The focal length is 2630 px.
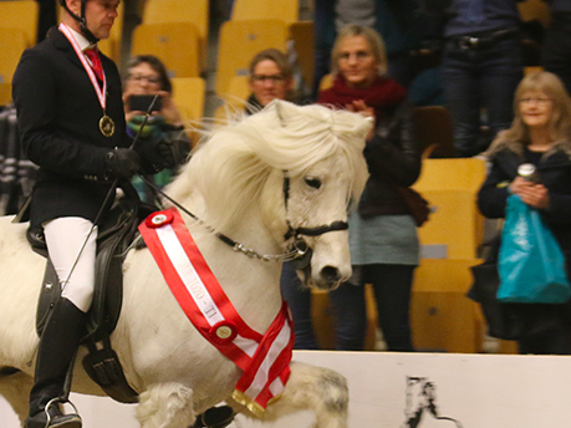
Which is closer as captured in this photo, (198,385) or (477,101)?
(198,385)

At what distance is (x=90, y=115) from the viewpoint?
410 inches

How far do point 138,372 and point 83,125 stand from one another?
1037mm

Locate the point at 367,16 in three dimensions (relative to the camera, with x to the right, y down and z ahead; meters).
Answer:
(0.52, -1.24, 16.61)

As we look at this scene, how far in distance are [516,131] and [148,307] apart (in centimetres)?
366

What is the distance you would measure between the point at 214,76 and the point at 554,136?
20.0 ft

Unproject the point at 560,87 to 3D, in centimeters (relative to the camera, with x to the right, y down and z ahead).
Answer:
(135, -62, 1298)

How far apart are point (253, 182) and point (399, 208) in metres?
3.13

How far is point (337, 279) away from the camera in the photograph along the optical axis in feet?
30.0

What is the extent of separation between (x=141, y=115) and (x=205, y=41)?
6416 mm

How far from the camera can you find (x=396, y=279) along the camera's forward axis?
12.9 m

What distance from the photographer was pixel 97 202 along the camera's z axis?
34.7 ft

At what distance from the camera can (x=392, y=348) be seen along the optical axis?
13.0 metres

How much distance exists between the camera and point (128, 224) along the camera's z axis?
10477mm

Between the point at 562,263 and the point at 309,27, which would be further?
the point at 309,27

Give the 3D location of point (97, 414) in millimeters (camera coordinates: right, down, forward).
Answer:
(-886, 948, 12362)

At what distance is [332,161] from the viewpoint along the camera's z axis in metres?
9.51

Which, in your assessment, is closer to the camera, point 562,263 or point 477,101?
point 562,263

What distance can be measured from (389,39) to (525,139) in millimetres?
3534

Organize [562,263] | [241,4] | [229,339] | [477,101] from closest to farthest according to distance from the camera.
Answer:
[229,339], [562,263], [477,101], [241,4]

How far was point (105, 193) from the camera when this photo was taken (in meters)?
10.7

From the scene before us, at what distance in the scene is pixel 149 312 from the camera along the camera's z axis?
32.7ft

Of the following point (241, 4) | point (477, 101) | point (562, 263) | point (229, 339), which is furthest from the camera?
point (241, 4)
